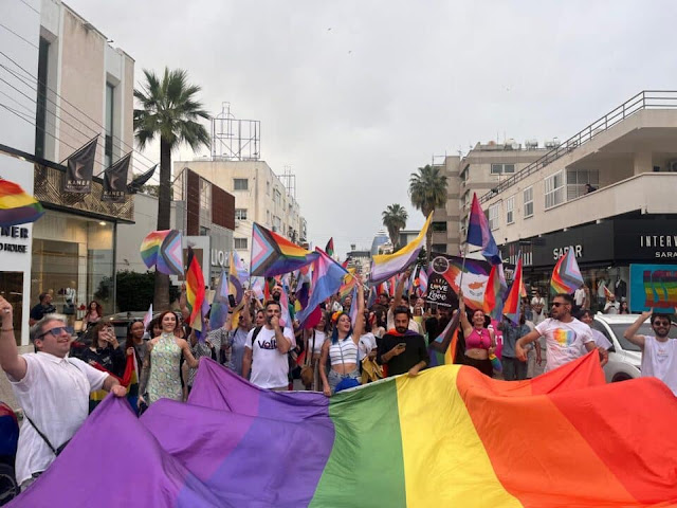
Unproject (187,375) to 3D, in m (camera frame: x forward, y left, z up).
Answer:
(7.39, 1.91, -1.53)

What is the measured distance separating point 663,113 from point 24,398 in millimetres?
26106

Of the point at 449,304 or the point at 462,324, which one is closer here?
the point at 462,324

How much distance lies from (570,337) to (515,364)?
2.90m

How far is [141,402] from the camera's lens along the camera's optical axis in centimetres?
612

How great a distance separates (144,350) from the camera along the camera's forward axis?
6.96 meters

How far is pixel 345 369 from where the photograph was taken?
644 centimetres

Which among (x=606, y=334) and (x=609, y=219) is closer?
(x=606, y=334)

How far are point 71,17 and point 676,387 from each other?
946 inches

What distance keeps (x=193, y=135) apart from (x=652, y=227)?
19.6 m

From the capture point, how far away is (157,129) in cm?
2580

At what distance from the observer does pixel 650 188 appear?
23.2 metres

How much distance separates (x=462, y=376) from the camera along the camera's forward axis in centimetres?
556

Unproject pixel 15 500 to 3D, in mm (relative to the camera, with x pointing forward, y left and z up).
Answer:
(3402, 1879, -1430)

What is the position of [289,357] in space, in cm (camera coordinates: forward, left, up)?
(704, 59, -124)

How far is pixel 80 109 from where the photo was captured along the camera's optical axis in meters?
23.1

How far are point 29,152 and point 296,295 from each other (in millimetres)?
11440

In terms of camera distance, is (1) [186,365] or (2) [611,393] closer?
(2) [611,393]

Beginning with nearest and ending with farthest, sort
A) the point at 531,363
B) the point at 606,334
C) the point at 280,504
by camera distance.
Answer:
the point at 280,504 → the point at 606,334 → the point at 531,363

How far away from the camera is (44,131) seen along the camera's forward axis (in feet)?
68.7

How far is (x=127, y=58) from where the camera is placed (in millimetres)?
26844

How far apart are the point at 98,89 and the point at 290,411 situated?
22330 mm

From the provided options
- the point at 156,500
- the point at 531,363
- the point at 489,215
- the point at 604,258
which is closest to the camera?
the point at 156,500
